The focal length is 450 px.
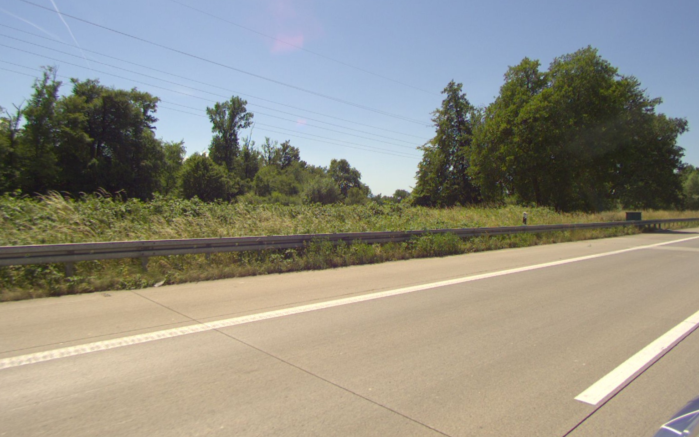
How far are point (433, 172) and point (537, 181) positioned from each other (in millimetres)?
15616

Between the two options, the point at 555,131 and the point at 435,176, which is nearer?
the point at 555,131

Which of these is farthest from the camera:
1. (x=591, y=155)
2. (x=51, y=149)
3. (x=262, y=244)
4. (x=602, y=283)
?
(x=51, y=149)

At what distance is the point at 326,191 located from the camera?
258 feet

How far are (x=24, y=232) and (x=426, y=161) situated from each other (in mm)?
47356

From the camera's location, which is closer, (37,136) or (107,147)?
(37,136)

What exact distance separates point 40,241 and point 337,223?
302 inches

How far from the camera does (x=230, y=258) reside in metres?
9.92

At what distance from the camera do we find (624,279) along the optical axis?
963cm

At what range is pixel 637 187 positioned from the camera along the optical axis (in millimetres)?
55603

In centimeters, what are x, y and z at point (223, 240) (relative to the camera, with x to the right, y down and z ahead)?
(-274, 46, 970)

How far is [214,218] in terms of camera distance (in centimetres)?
1234

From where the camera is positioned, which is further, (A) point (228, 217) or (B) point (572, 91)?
(B) point (572, 91)

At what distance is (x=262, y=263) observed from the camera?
32.5 feet

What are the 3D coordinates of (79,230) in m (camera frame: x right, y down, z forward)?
(-6.01, 0.27, 9.65)

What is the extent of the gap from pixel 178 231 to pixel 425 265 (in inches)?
229

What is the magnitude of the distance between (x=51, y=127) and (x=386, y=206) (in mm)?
74081

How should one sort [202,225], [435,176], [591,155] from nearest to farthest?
[202,225] < [591,155] < [435,176]

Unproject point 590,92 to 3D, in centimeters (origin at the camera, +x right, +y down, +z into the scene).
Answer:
(1735, -879, 3397)

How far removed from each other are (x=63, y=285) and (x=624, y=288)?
9.58m

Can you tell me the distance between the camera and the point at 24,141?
70.7m

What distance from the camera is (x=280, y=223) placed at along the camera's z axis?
1330cm

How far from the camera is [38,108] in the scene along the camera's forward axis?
65484mm
